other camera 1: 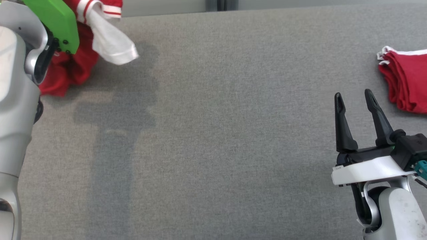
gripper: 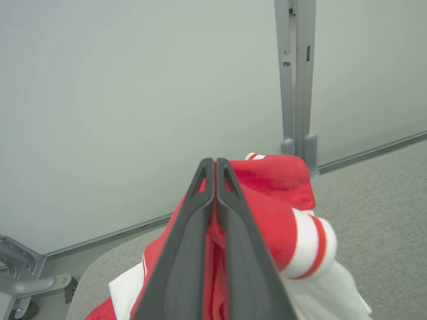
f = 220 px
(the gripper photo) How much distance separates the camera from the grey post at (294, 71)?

Roughly 52.1 centimetres from the viewpoint.

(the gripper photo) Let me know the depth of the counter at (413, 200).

Approximately 31.9 centimetres.

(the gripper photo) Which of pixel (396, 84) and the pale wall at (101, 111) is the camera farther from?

I'd go with pixel (396, 84).

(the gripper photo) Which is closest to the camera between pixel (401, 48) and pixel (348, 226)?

Pixel (348, 226), by the look of it.

